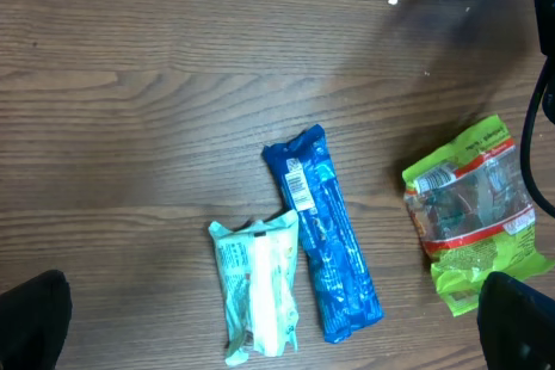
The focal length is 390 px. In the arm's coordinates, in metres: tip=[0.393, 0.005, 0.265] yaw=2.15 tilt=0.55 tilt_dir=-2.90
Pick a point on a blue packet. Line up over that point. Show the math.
Blue packet: at (297, 159)
Where the gripper would land: (208, 210)
Gap right in the picture ≈ 0.078 m
Gap up in the picture ≈ 0.047 m
Picture right, in the arm's axes = (cos(yaw), sin(yaw)) = (cos(2.15), sin(2.15)) = (-0.547, 0.837)
Picture up, in the arm's axes = (-sin(yaw), cos(yaw)) = (-0.837, -0.547)
Move = gap right * picture right + gap up * picture up = 0.078 * (-0.547, 0.837) + 0.047 * (-0.837, -0.547) = (-0.082, 0.040) m
Target = tip + move = (0.393, 0.005) + (-0.082, 0.040) = (0.311, 0.045) m
Length of the move = sqrt((-0.082)^2 + 0.040^2) = 0.091 m
Lined up to begin with (within 0.02 m)? 0.091 >= 0.02, so no
